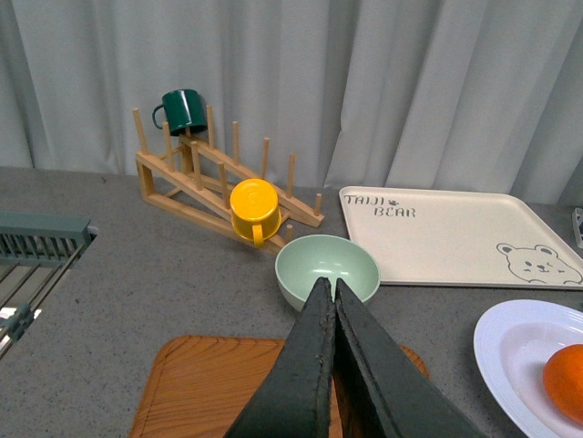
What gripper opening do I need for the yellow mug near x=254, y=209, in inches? 2.7
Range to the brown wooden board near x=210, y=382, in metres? 0.376
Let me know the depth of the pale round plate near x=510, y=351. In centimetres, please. 43.0
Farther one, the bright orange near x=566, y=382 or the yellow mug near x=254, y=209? yellow mug
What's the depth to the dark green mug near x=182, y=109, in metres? 0.649
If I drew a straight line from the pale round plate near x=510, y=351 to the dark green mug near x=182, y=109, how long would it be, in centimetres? 61.9
